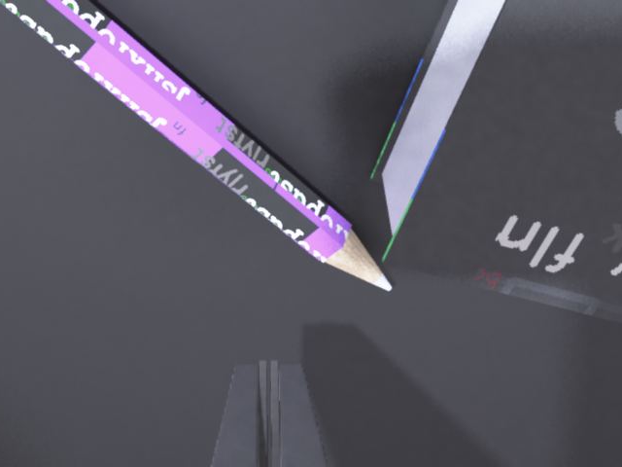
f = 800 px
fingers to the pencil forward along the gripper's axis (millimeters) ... 28
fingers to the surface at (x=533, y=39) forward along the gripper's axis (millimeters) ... 10
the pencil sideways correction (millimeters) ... left: 12
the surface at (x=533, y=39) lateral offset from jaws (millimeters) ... right: 36
